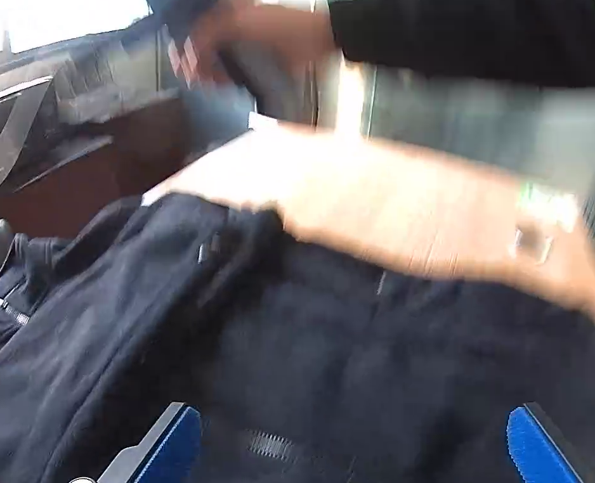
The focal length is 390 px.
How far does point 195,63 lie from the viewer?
0.276m

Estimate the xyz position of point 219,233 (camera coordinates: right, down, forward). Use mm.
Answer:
(-82, -9, 404)

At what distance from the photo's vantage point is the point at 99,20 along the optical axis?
1497 mm

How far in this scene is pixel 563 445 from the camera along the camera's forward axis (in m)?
0.071

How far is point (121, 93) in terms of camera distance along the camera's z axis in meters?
1.640

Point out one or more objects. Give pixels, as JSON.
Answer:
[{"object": "dark navy fleece jacket", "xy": [309, 359]}, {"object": "wooden table", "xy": [424, 208]}]

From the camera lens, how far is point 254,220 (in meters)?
0.437

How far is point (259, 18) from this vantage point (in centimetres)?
26.9

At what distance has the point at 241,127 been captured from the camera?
6.079 ft

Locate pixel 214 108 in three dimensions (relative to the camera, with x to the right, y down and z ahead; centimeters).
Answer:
(-42.0, -66.0, 183.5)

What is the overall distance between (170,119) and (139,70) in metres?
0.384

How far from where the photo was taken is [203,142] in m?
1.956

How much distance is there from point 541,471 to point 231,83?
30.9cm

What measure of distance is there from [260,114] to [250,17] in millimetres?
81

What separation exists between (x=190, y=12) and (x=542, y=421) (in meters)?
0.317
